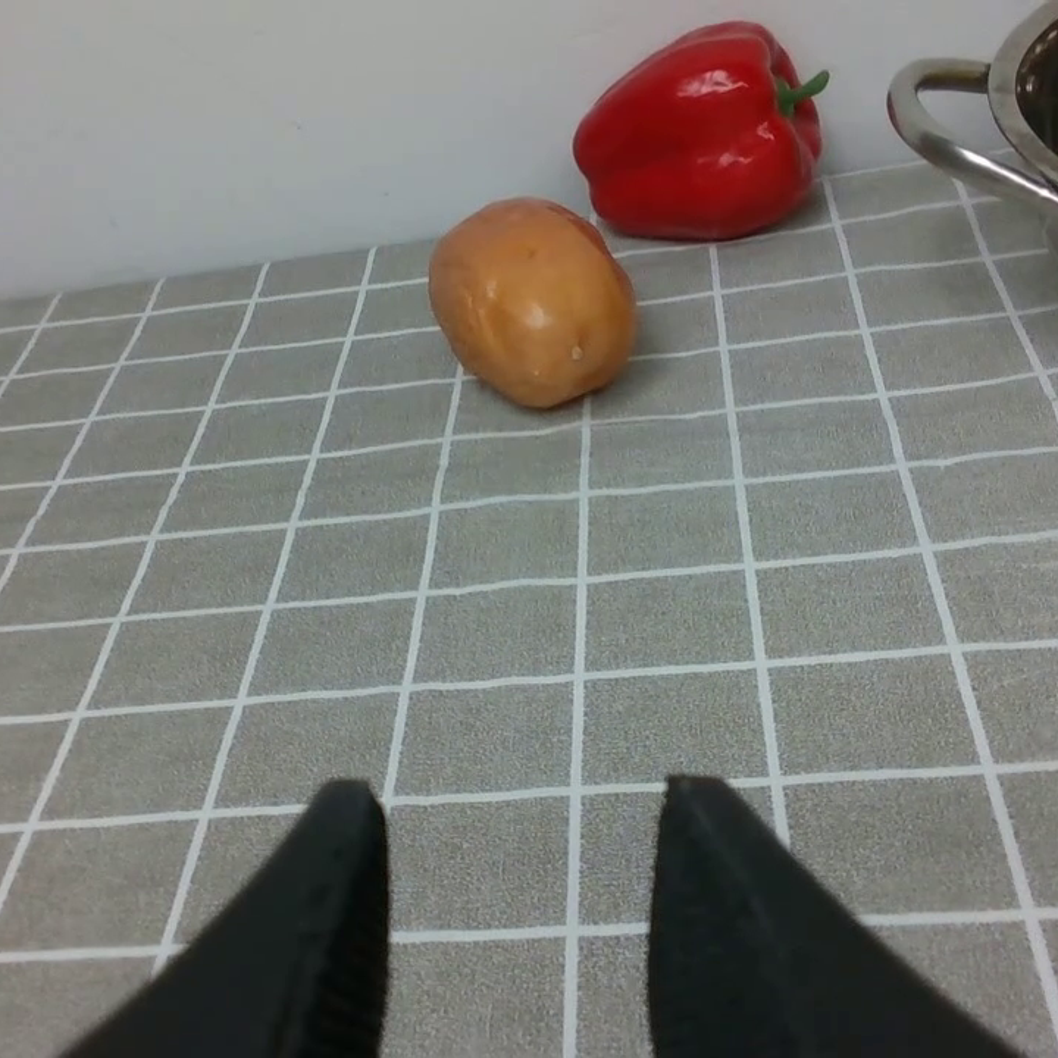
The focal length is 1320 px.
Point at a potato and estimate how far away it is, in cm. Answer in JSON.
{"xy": [526, 281], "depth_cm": 40.9}
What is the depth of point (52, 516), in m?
0.45
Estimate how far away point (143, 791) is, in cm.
34.5
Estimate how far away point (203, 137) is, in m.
0.54
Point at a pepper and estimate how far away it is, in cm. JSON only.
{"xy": [697, 144], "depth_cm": 47.7}
